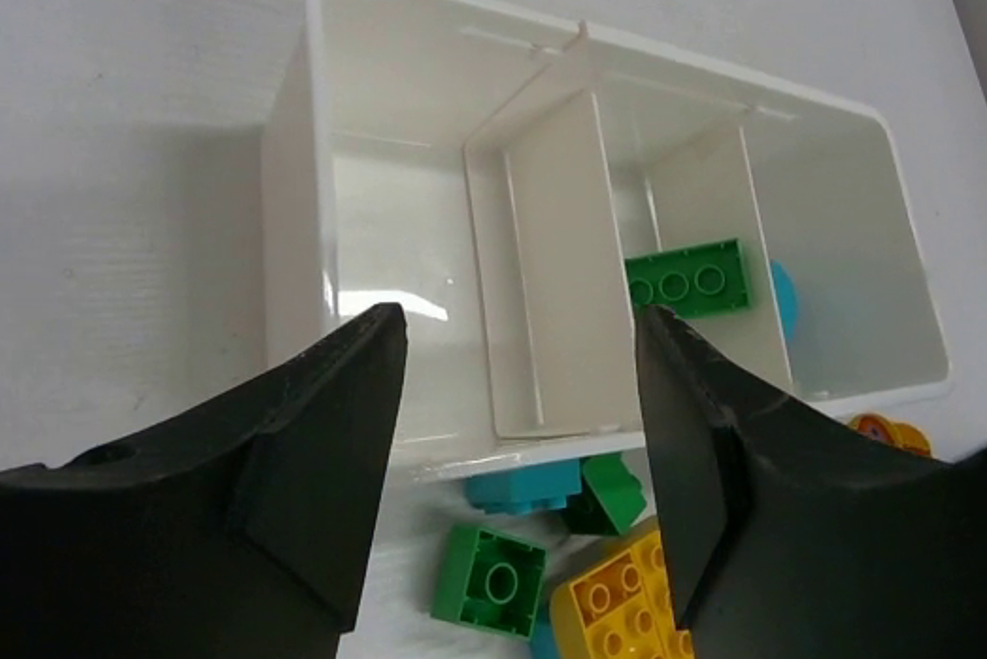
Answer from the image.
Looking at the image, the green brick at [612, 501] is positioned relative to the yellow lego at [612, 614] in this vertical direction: up.
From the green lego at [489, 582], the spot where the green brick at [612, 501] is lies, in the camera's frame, 4.5 centimetres to the right, 2.2 centimetres up and 2.0 centimetres forward.
